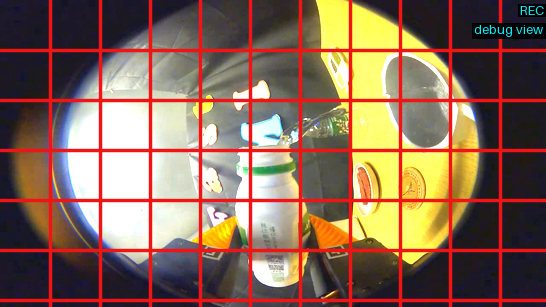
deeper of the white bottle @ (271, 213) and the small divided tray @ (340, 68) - The small divided tray
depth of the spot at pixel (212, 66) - 0.82 m
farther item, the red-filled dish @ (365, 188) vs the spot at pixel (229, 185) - The spot at pixel (229, 185)
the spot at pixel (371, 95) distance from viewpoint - 0.23 m
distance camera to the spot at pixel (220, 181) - 1.03 m
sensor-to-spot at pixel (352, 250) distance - 0.06 m
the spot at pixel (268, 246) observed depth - 0.08 m
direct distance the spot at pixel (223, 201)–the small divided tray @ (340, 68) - 1.21 m
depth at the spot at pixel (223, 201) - 1.04 m
